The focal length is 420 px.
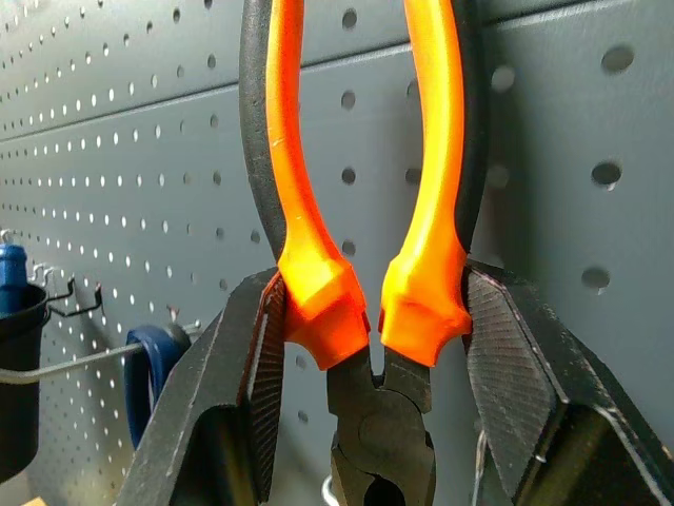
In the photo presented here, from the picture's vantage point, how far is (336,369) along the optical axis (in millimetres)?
89

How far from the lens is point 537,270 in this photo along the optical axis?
0.352ft

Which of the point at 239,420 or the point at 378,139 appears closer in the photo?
the point at 239,420

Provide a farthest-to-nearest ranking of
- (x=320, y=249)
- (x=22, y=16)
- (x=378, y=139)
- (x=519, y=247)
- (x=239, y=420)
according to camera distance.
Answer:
(x=22, y=16) > (x=378, y=139) > (x=519, y=247) > (x=320, y=249) > (x=239, y=420)

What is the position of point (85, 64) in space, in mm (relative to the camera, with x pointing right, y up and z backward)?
(-145, 110, -246)

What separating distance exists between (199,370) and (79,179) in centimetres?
26.2

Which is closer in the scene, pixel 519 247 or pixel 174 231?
pixel 519 247

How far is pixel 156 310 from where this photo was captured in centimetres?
23.5

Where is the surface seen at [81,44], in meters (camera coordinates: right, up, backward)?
(-0.148, 0.121, -0.245)

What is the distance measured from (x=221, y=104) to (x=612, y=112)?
141 mm

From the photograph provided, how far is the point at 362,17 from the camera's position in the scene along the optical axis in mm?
128

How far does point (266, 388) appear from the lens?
0.235ft

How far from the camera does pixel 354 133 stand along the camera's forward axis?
5.40 inches

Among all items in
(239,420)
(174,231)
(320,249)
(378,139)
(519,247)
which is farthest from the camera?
(174,231)

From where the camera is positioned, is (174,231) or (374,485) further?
(174,231)

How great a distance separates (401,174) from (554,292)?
55 millimetres

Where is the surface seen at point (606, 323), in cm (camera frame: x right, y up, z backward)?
(6.9, -1.8, -10.3)

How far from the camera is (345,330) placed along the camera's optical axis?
0.09 m

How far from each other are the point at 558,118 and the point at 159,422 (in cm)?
10.5

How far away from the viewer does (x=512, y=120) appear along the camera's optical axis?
0.10 m

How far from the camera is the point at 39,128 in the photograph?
0.30 meters

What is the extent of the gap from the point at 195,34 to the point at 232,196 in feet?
0.24

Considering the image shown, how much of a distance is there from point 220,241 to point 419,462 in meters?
0.13
